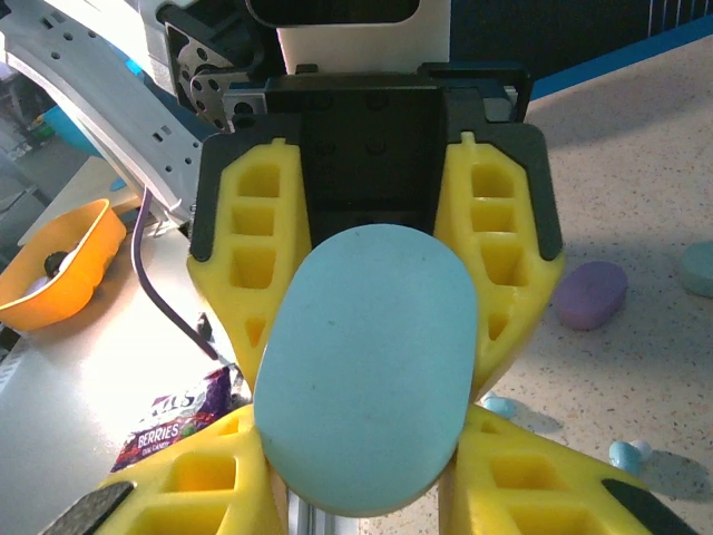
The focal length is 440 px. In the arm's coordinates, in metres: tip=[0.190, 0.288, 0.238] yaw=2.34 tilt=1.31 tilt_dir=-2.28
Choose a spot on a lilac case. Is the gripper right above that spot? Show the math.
Lilac case: pixel (591, 293)
Where the gripper would land: (364, 434)
Error right in the picture ≈ 0.115 m
Error up in the picture ≈ 0.192 m
Picture right, in the arm's axes = (cos(yaw), sin(yaw)) = (cos(2.34), sin(2.34)) = (-0.696, 0.718)
Picture up, in the arm's axes = (-sin(yaw), cos(yaw)) = (-0.718, -0.696)
Move = error right × picture right + error up × picture up = 0.115 × (-0.696, 0.718) + 0.192 × (-0.718, -0.696) = (-0.218, -0.051) m
New position = tip + move = (0.190, 0.288) + (-0.218, -0.051) = (-0.028, 0.237) m
Length of the move = √((-0.218)² + (-0.051)²) = 0.224 m
Lined up (within 0.02 m)? 0.224 ≥ 0.02, so no
